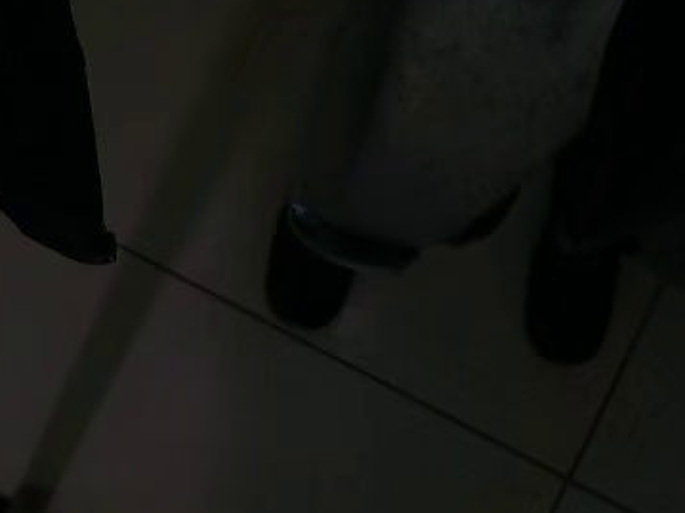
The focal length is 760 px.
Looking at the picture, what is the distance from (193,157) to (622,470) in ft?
1.482

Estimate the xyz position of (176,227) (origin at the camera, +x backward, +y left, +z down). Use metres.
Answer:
(-0.645, 0.141, -0.024)

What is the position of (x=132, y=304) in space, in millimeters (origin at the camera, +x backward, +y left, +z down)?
(-634, 177, 40)

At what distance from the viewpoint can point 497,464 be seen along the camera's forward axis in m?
0.642

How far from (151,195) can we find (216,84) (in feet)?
0.360

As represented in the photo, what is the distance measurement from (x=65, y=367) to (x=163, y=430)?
0.098 meters

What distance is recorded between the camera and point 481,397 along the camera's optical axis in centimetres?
64.9

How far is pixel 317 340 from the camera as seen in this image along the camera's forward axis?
0.644 m

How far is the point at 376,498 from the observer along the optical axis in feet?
2.063

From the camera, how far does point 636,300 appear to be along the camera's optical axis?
2.213 feet

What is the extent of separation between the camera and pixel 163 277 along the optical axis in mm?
639

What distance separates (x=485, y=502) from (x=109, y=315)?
0.355m

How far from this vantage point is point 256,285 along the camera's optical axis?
0.645 m

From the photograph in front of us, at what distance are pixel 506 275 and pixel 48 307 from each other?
39.1 cm

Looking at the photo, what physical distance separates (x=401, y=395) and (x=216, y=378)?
157mm

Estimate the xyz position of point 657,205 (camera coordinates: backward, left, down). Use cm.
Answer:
(-10.1, -4.0, -0.6)

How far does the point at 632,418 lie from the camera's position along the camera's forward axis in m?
0.660

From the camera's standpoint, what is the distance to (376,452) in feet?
2.080
